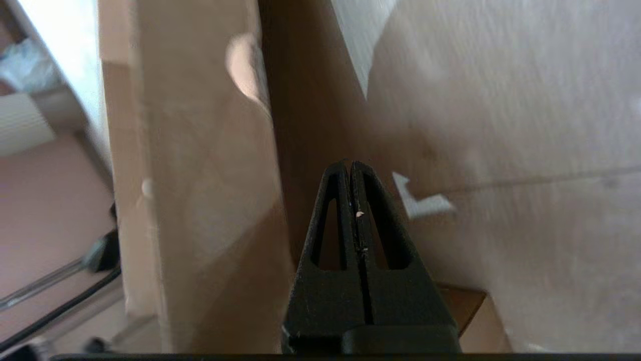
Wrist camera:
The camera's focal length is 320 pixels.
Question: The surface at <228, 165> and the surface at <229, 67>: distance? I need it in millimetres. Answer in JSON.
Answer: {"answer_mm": 44}

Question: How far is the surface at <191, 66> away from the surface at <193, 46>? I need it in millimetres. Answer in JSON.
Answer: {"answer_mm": 9}

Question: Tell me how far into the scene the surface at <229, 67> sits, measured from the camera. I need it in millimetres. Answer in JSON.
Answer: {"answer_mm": 144}

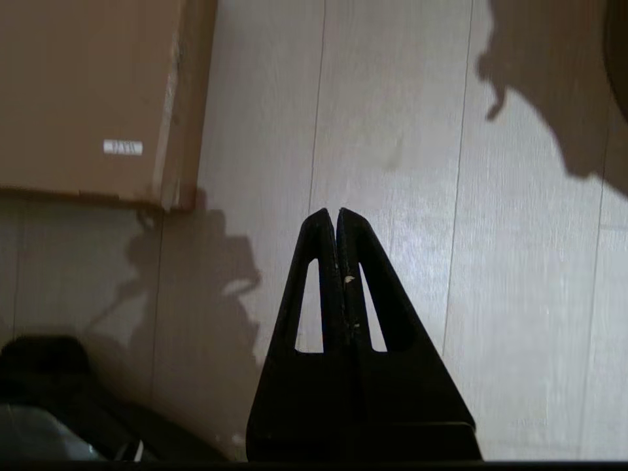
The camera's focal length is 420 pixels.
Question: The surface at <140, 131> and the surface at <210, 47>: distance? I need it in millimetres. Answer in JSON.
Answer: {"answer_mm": 220}

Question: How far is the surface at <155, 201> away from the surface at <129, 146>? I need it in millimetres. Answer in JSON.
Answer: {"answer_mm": 68}

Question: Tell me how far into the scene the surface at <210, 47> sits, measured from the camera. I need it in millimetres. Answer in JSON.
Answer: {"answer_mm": 606}

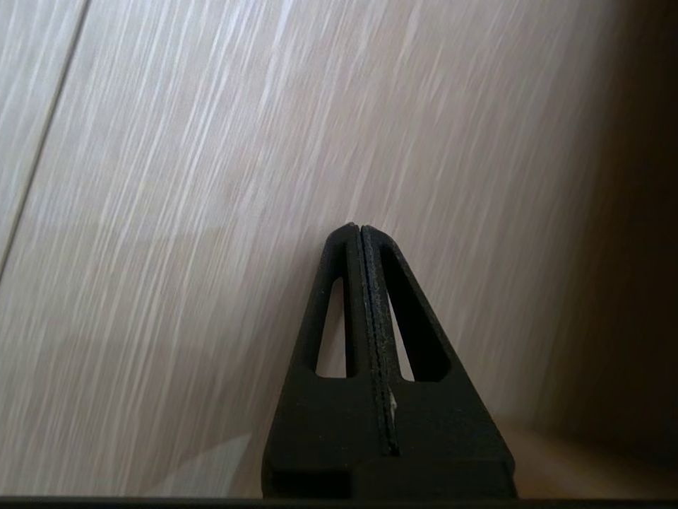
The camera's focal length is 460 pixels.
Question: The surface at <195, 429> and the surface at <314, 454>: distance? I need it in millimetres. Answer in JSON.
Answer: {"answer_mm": 85}

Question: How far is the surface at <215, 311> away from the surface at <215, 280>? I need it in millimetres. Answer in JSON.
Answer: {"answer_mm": 10}

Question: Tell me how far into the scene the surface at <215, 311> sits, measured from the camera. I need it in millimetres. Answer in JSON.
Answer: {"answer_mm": 140}

